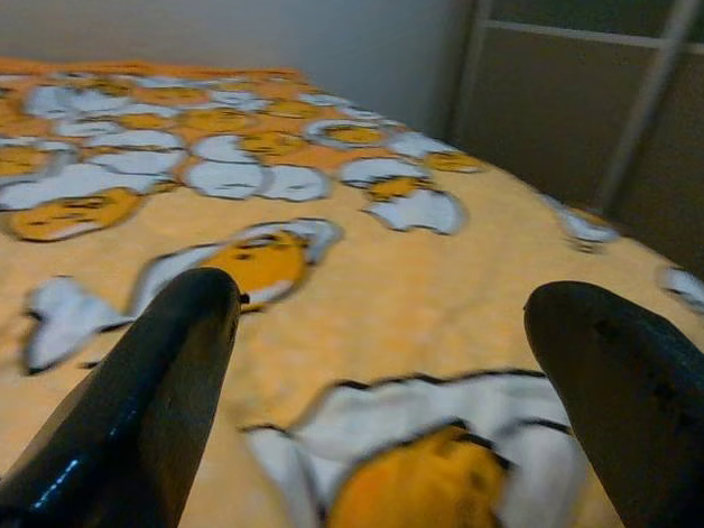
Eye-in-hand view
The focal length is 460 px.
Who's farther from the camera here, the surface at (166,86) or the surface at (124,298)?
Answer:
The surface at (166,86).
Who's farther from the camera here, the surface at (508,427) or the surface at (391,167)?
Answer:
The surface at (391,167).
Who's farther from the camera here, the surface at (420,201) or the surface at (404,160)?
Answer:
The surface at (404,160).
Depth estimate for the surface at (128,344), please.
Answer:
About 7.0 cm.
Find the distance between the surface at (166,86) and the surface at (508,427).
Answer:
About 103.0 cm.
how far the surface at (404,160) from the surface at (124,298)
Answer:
About 47.9 cm.
